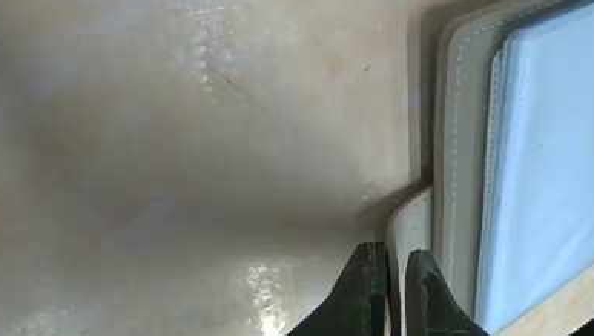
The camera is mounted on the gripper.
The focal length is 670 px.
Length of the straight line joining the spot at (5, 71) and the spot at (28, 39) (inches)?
0.2 inches
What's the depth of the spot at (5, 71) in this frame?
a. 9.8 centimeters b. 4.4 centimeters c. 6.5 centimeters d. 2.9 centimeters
a
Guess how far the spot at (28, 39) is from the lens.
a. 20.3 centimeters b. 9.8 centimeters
b
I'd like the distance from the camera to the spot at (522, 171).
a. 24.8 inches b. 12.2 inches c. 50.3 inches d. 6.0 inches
d
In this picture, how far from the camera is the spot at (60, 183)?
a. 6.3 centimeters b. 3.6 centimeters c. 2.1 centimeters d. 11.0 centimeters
d
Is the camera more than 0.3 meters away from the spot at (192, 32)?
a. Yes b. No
b
